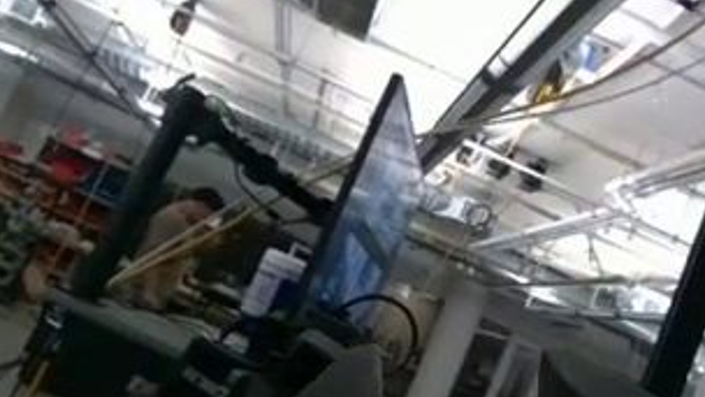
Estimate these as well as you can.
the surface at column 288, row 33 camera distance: 194.7 inches
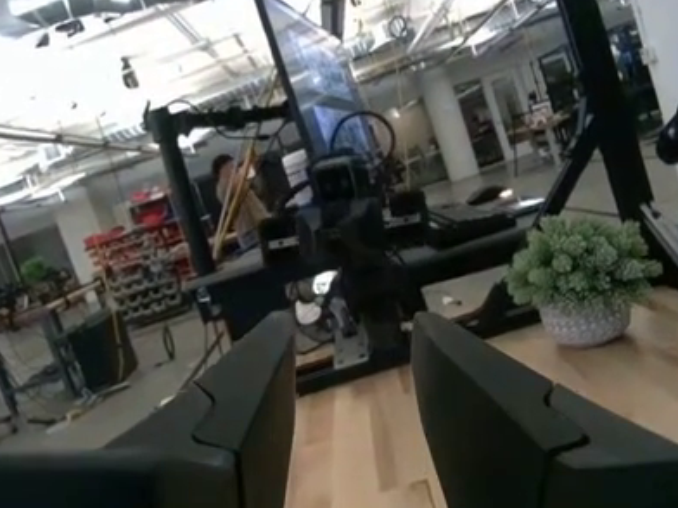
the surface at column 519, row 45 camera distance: 191.0 inches
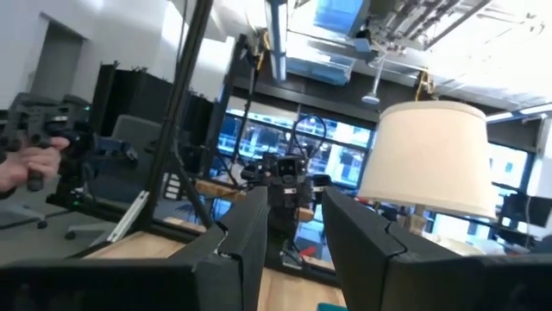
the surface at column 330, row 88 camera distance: 194.0 inches
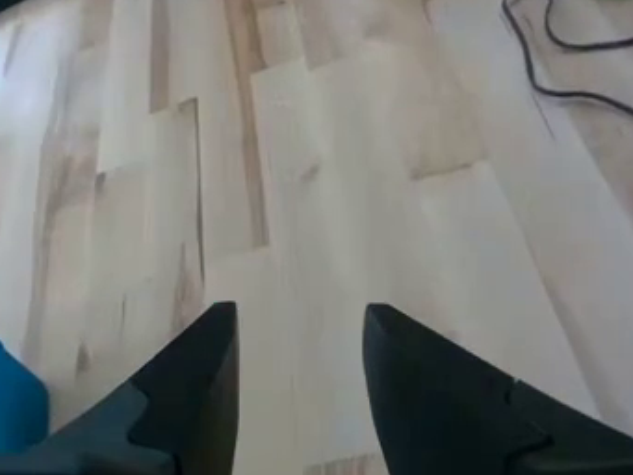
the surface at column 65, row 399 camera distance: 13.4 inches
